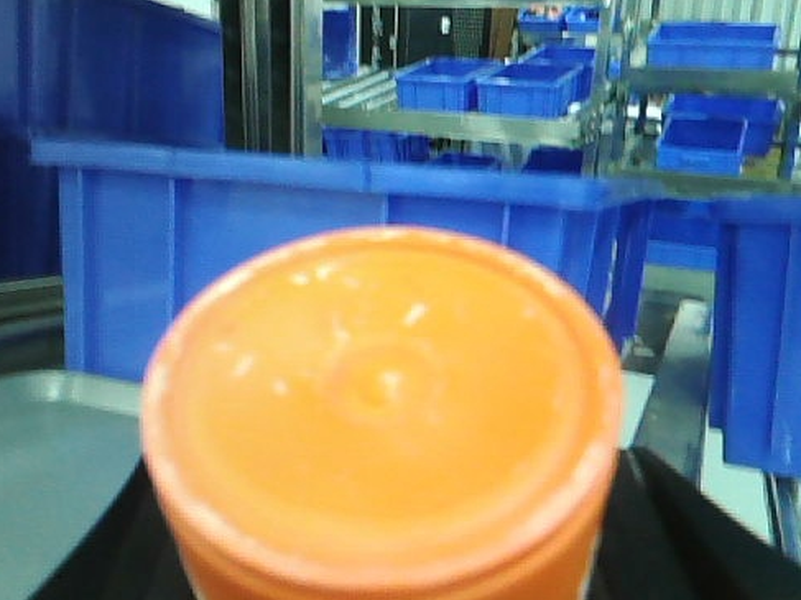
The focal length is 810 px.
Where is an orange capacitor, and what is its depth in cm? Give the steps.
Location: (380, 393)
Opposite edges: (148, 466), (617, 466)
Apparent size = 617 - 148 = 469 px
Physical size ≈ 4.3 cm
Distance from the camera = focal length * physical size / apparent size = 810 * 4.3 / 469 = 7.4 cm
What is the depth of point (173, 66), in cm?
100.6
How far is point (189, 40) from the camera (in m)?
1.030
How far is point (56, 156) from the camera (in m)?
0.496
